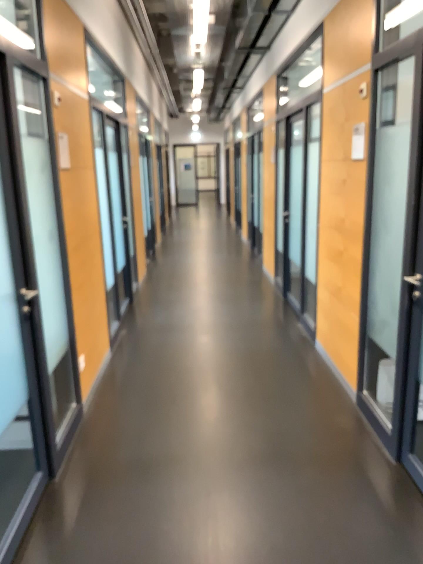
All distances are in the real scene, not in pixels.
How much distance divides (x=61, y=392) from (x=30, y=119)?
58.6 inches

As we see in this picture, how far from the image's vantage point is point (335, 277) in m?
3.53

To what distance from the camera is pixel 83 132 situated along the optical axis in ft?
11.4

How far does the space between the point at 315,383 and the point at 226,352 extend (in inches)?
34.2

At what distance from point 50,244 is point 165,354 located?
1.73m

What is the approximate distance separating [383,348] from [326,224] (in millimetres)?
1320

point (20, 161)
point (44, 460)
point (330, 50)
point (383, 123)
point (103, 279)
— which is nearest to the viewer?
point (20, 161)

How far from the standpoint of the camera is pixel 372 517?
214 cm

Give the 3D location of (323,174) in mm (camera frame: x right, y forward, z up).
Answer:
(893, 3762, 802)

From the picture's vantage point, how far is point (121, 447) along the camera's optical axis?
9.04ft

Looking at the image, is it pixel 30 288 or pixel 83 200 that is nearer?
pixel 30 288

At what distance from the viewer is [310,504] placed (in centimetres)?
224

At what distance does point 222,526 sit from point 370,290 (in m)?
1.63

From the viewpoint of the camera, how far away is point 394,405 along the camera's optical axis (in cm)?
248

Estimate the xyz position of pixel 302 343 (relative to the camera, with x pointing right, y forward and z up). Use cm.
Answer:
(81, 425, -60)

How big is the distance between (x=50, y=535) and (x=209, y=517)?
0.70m

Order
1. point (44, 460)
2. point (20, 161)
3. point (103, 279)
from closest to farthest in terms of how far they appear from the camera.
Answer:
1. point (20, 161)
2. point (44, 460)
3. point (103, 279)

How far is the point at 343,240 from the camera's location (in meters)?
3.25

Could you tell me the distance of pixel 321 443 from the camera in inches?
108

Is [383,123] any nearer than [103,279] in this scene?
Yes

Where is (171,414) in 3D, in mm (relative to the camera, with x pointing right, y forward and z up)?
(-252, 3100, -899)

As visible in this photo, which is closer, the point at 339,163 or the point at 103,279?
the point at 339,163

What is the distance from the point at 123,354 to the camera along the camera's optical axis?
410cm
